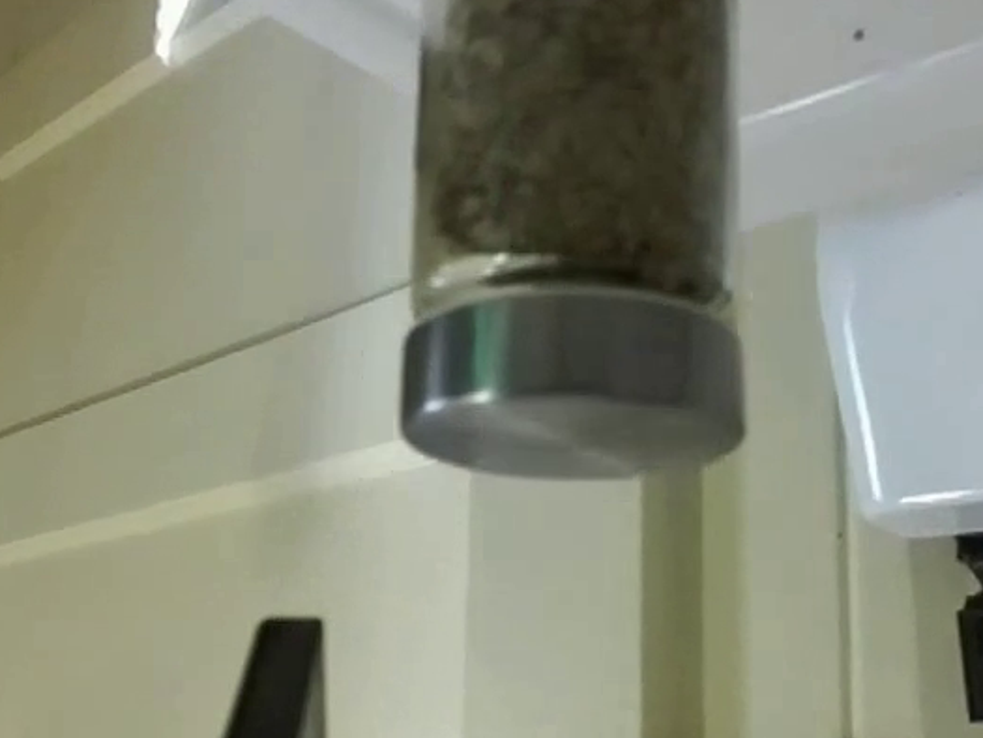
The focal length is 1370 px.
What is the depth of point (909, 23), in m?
0.247
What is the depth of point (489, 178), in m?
0.166
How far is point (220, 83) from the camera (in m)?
1.000
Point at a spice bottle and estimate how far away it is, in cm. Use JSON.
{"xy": [568, 343], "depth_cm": 15.8}
